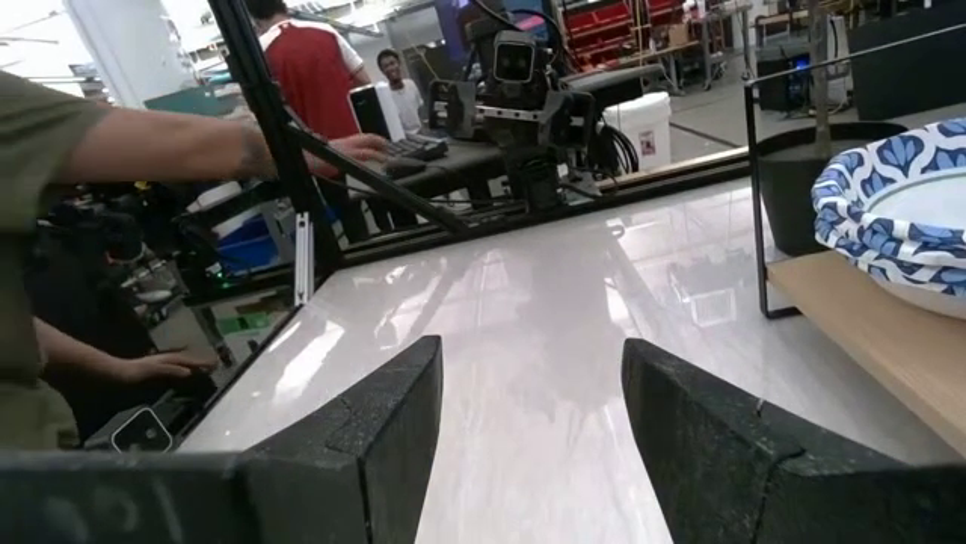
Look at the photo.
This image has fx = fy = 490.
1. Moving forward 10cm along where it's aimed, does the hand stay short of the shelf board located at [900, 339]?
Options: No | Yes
Yes
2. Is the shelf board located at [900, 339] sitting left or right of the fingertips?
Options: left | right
right
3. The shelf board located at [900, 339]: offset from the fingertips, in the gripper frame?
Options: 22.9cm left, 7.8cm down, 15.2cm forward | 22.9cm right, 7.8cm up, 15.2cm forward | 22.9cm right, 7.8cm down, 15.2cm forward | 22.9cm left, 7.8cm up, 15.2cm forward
22.9cm right, 7.8cm down, 15.2cm forward
